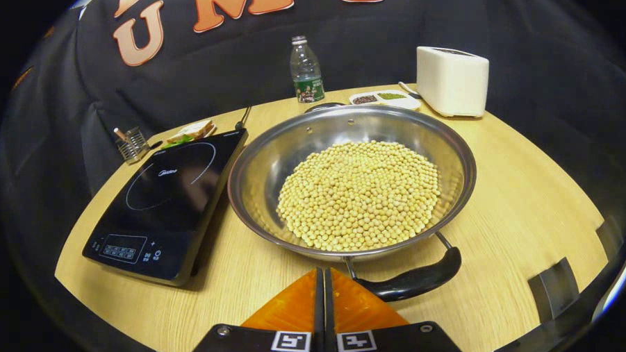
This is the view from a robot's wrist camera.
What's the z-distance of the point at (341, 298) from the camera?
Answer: About 10.2 cm from the camera.
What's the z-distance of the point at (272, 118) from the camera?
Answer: About 54.7 cm from the camera.
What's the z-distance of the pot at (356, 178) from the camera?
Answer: About 26.1 cm from the camera.
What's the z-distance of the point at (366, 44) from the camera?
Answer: About 59.1 cm from the camera.
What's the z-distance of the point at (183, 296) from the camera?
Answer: About 17.2 cm from the camera.
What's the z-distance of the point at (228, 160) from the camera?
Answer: About 30.4 cm from the camera.
